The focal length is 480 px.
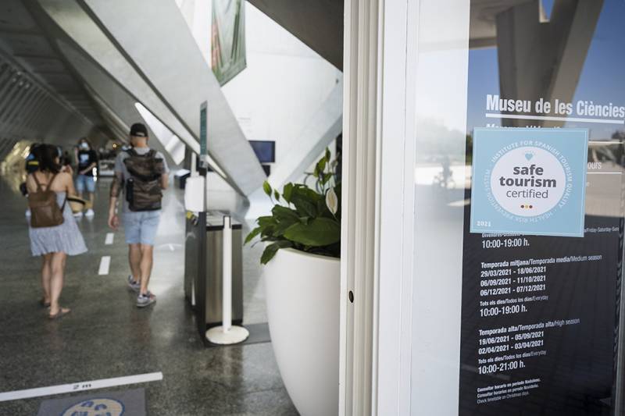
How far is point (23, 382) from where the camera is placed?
3.29 m

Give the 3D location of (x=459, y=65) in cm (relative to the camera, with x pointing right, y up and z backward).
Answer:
(52, 51, -172)

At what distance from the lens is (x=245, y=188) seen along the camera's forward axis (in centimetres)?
1177

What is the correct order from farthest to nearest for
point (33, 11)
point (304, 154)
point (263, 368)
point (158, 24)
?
point (304, 154) > point (33, 11) > point (158, 24) > point (263, 368)

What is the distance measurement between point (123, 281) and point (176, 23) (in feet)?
11.5

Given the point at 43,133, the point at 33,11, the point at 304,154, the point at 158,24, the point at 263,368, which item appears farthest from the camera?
the point at 43,133

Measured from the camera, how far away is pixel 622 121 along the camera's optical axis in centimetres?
193

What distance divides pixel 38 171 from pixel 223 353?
2.45 m

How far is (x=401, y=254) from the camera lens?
1.74m

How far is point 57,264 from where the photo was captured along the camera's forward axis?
4.55 metres

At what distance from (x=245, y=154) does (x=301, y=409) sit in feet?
25.5

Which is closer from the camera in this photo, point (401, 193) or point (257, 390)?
point (401, 193)

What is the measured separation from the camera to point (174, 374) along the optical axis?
3.42 meters

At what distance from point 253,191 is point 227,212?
24.6 ft

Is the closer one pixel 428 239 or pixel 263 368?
pixel 428 239

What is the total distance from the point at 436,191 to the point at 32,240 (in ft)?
13.3

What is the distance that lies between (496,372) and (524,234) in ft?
1.77

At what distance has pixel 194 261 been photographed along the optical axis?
4.88m

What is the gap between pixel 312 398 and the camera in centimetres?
263

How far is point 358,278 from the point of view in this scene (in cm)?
186

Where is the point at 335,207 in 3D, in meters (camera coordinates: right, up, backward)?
(0.12, 0.00, -2.51)

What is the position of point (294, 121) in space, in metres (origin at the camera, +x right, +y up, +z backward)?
(-0.71, 3.34, -18.67)
